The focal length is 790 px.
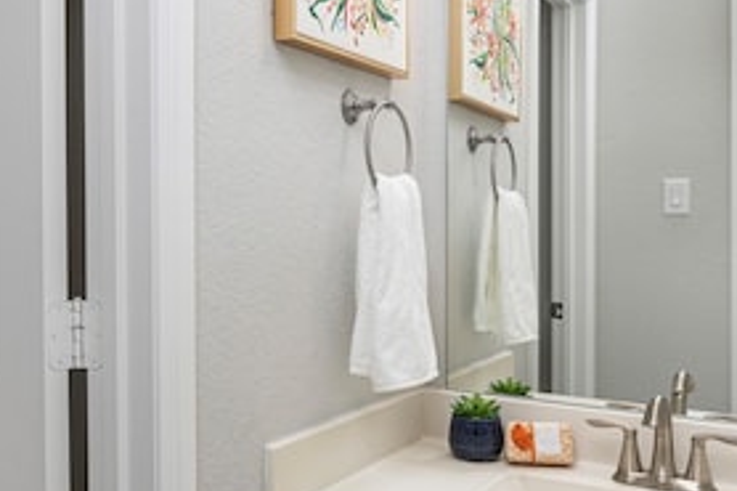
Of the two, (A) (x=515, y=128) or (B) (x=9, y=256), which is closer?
(B) (x=9, y=256)

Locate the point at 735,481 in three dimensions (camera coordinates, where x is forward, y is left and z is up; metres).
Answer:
(1.37, -0.59, -0.38)

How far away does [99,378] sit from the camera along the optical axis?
102 cm

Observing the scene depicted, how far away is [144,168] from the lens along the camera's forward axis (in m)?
0.98

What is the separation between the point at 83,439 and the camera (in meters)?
1.09

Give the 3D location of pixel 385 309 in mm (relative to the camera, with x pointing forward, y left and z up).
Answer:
(1289, -21, -102)

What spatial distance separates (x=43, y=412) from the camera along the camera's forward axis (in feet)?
3.38

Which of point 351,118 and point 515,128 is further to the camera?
point 515,128

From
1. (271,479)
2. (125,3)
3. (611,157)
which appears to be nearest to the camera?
(125,3)

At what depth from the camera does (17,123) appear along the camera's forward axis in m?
1.05

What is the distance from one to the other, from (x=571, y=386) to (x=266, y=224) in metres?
0.71

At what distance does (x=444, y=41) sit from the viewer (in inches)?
64.4

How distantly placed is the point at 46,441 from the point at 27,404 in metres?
0.06

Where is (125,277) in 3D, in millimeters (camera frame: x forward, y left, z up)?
(990, 316, -41)

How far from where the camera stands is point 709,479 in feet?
4.33

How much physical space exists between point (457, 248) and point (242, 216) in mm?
660

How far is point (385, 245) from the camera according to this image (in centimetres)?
131

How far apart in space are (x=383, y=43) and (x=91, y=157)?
2.01 ft

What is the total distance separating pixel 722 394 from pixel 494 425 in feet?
1.25

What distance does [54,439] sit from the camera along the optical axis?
1033 millimetres

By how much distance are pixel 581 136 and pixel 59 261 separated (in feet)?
3.28

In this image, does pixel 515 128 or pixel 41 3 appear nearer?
pixel 41 3

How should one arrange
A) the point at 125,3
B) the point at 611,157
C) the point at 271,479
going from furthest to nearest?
the point at 611,157 → the point at 271,479 → the point at 125,3
